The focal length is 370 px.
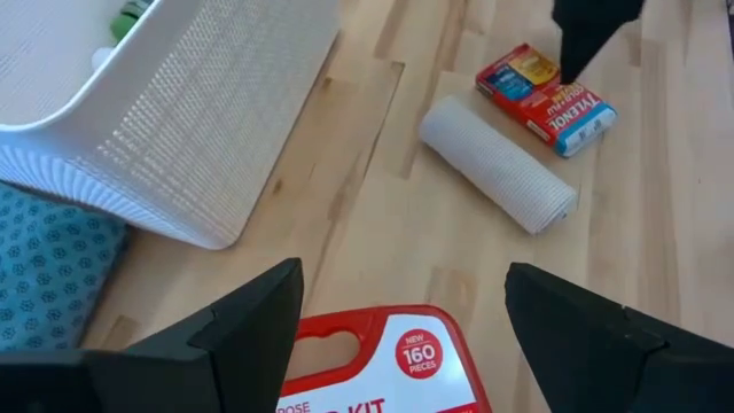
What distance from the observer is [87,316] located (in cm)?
33.6

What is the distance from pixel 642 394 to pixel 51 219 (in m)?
0.414

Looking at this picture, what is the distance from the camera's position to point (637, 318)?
0.071 m

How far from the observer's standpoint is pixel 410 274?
360 millimetres

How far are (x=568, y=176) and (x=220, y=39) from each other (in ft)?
1.125

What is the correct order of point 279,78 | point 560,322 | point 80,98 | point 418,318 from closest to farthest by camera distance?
point 560,322 → point 80,98 → point 418,318 → point 279,78

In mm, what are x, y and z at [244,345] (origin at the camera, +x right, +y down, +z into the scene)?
(-24, 25, 70)

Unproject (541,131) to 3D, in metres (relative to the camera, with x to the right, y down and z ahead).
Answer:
(0.178, -0.083, 0.385)

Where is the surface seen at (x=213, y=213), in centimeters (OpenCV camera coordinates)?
(-13.5, 0.3, 31.9)

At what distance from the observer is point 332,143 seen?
42.2 cm

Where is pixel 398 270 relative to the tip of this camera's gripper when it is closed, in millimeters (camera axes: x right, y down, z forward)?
(17, 39, 252)

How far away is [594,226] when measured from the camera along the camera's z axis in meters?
0.365

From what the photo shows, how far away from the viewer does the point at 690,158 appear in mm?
387

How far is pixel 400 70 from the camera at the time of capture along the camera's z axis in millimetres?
462

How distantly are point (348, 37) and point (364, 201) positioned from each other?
9.37 inches

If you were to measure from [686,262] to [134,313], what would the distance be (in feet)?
1.720

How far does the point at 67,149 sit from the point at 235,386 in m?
0.180

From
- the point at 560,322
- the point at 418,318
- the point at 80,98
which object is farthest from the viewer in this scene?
the point at 418,318

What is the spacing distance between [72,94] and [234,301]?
479 millimetres

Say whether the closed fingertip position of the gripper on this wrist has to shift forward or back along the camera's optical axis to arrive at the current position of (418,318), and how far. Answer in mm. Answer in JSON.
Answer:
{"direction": "forward", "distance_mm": 147}

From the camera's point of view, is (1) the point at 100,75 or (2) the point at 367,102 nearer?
(1) the point at 100,75

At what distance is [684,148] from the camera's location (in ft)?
1.287

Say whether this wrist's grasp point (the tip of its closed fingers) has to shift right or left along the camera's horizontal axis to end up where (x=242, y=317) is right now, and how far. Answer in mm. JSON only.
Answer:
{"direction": "left", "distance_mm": 34}

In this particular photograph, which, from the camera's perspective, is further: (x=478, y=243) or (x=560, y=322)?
(x=478, y=243)

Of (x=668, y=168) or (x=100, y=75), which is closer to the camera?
(x=100, y=75)

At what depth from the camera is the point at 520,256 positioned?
360 mm

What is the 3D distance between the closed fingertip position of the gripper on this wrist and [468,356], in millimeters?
167
